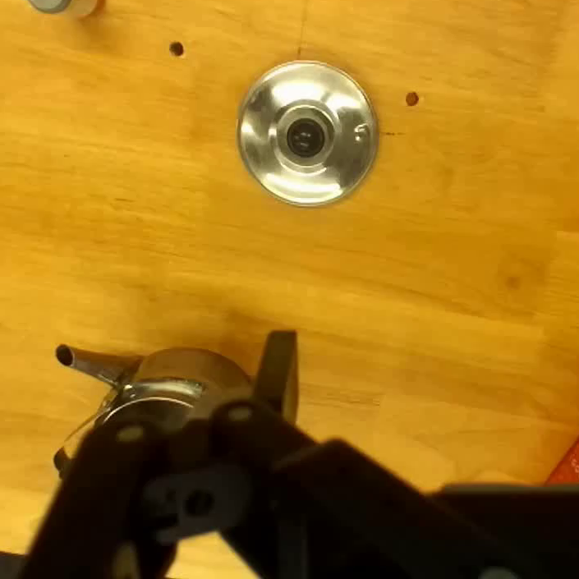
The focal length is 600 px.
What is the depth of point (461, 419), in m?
0.482
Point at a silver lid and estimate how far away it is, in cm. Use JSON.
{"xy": [307, 136], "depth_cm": 39.0}
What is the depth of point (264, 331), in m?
0.460
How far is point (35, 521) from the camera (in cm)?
52.3
